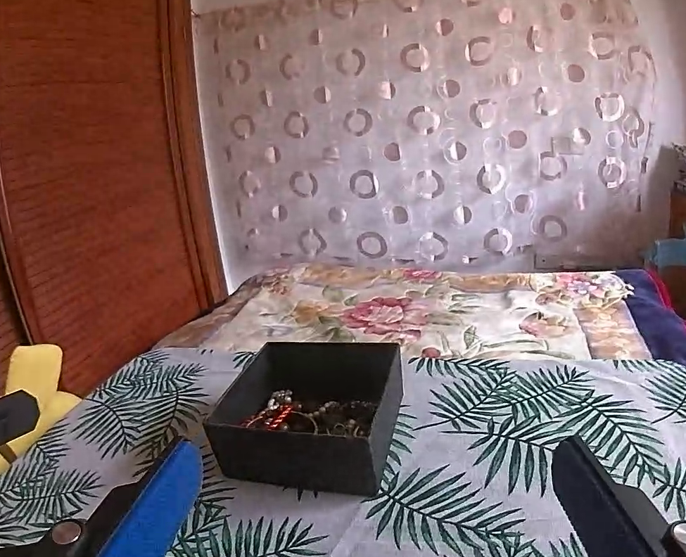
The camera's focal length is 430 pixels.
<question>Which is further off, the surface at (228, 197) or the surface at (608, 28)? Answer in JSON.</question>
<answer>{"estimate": "surface at (228, 197)"}</answer>
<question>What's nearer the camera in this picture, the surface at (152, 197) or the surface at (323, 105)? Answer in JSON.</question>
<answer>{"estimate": "surface at (152, 197)"}</answer>
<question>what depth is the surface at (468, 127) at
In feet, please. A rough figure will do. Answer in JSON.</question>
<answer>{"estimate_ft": 6}</answer>
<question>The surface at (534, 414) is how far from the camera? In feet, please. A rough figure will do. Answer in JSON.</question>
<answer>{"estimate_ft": 1}</answer>
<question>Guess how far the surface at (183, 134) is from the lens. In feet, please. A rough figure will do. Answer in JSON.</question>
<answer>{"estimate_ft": 4}</answer>
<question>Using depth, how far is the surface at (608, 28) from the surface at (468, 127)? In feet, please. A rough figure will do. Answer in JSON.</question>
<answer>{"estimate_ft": 3}</answer>
